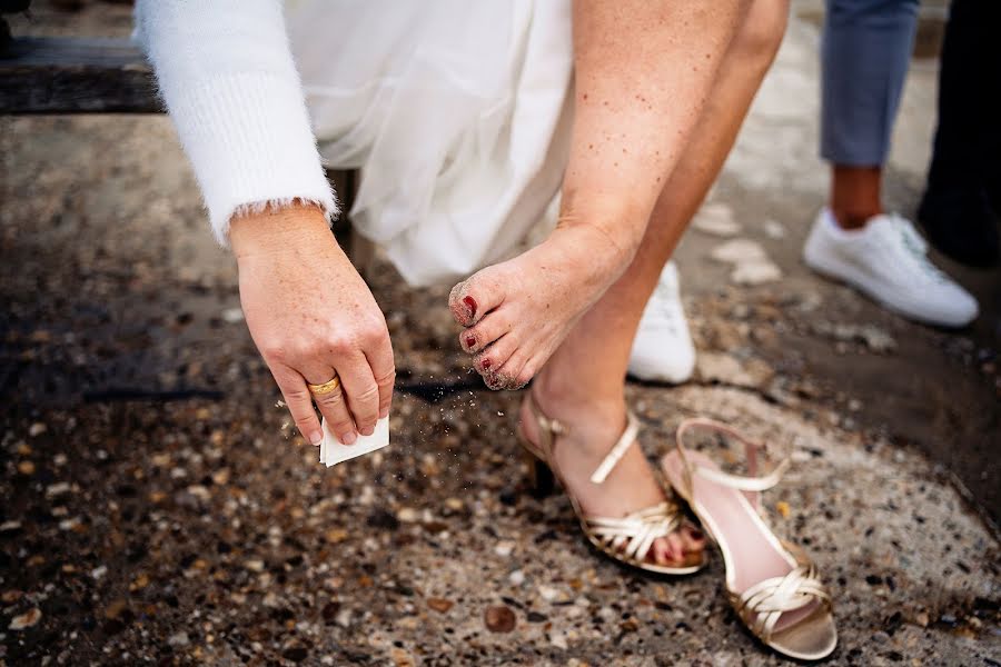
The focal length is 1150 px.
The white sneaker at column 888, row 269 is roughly 0.10 m across.
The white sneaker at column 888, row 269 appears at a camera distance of 1.36 m.
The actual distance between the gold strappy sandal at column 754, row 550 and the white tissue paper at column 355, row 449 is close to 0.37 m.
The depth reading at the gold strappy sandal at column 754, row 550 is 0.99 m.
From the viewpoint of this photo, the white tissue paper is 0.85 m away.
